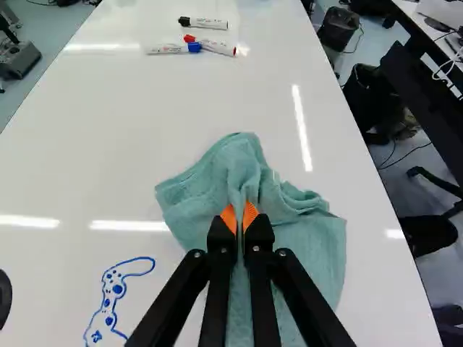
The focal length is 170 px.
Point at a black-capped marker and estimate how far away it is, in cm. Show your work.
Position in the image: (209, 24)
Edge pixels: (178, 21), (227, 25)
Apparent size = √((227 − 178)² + (25 − 21)²) = 49 px
Actual size ≈ 12.2 cm
Depth = focal length × actual size ÷ apparent size = 170 × 12.2 ÷ 49 = 42.3 cm
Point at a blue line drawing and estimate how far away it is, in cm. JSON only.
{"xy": [114, 293], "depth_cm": 17.9}
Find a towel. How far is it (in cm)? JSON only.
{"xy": [310, 242], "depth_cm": 19.7}
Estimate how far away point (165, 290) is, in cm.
9.9
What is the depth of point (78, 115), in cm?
28.2
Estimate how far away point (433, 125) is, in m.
0.528
